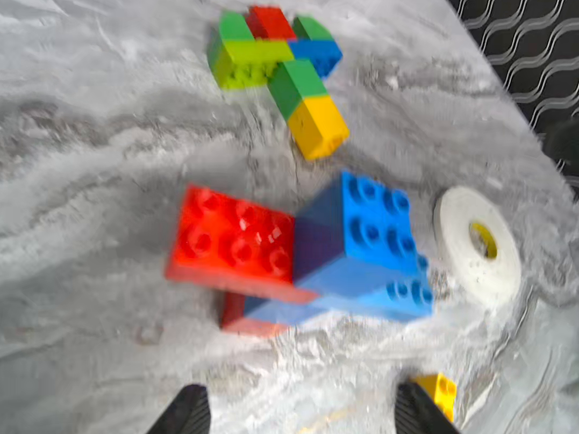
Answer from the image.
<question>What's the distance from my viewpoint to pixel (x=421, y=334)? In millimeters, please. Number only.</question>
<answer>297</answer>
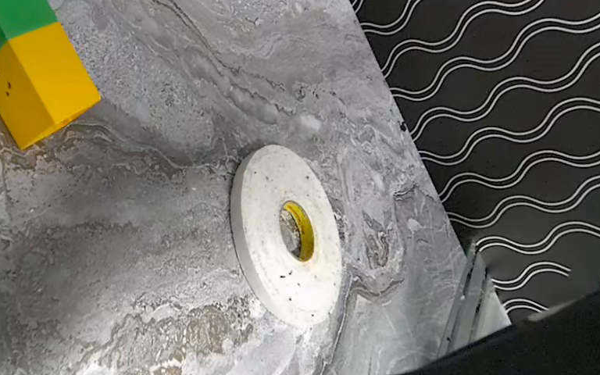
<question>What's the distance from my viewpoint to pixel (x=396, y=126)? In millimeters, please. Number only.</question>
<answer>629</answer>
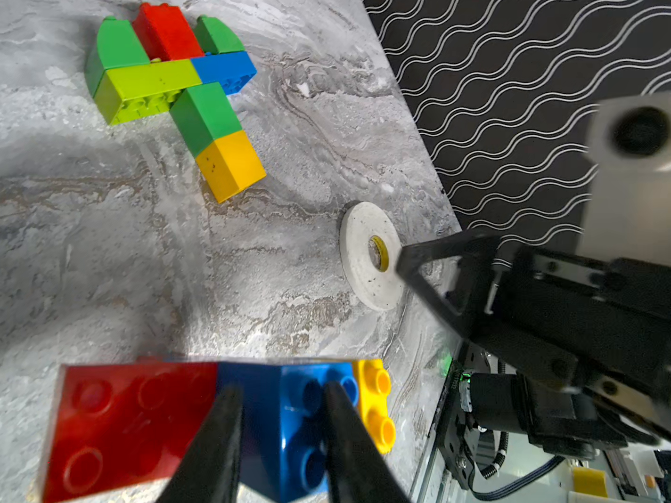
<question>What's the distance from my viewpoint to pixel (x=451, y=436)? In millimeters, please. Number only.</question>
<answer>422</answer>
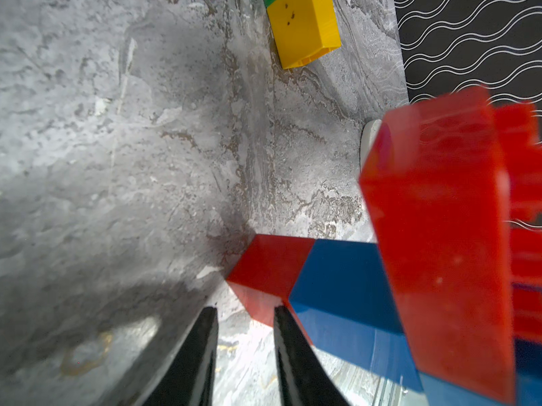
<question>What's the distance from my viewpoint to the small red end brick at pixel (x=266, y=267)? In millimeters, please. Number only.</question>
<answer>111</answer>
